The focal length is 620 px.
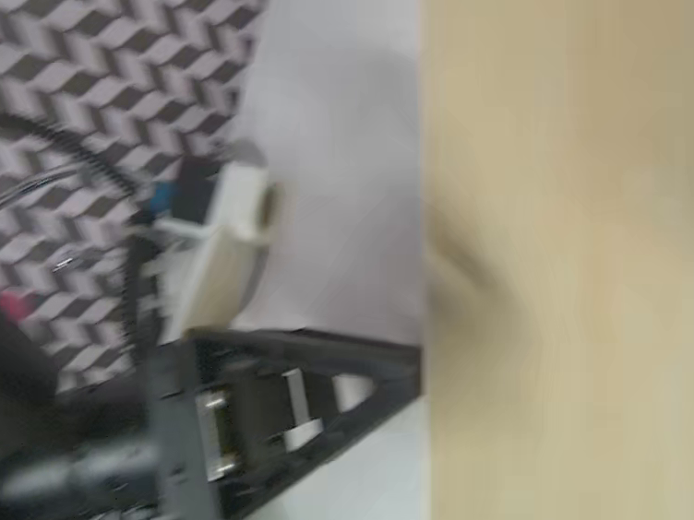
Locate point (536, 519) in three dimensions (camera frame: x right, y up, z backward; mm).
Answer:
(75, -95, -250)

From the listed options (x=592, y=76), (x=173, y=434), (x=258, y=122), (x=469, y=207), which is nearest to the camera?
(x=173, y=434)

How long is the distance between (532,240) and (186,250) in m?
0.148

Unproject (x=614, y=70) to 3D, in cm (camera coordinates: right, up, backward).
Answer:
(10.6, 7.0, -24.3)

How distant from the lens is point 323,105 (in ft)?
1.405

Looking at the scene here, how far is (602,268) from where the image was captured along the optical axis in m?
0.237

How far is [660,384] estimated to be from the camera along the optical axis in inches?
8.56

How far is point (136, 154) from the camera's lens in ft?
1.900

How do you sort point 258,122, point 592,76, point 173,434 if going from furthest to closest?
point 258,122
point 592,76
point 173,434

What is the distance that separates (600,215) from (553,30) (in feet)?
0.273

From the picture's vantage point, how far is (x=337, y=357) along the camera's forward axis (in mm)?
224

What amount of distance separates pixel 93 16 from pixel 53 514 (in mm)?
400

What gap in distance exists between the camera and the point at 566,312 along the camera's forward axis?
24.7cm

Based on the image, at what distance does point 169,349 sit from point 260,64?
1.183ft

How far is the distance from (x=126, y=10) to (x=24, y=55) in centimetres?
9.1

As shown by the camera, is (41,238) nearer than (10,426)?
No

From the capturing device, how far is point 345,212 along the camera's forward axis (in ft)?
1.266

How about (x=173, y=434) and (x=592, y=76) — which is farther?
(x=592, y=76)

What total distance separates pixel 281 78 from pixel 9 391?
1.069ft

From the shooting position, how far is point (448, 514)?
28.8 centimetres

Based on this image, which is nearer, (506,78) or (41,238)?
(506,78)

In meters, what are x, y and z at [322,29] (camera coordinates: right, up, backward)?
(-0.017, 0.158, -0.448)

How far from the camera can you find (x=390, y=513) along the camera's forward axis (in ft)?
1.061
